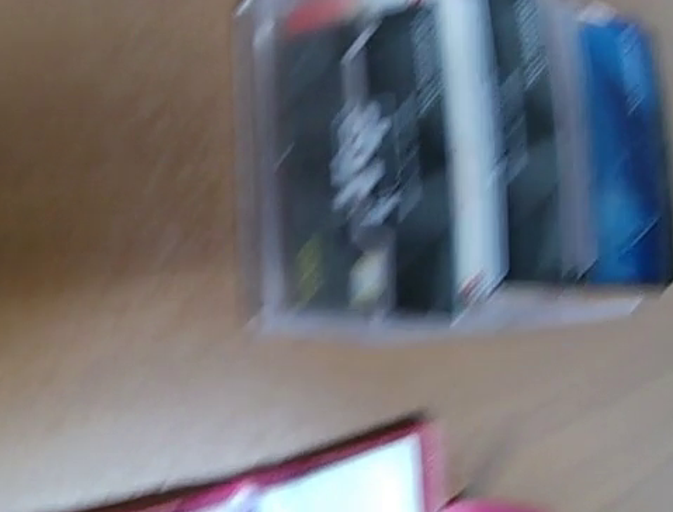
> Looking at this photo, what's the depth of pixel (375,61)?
Close to 15.2 centimetres.
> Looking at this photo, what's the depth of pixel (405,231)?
Close to 15.2 centimetres.
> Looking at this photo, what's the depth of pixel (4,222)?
Close to 14.0 centimetres.
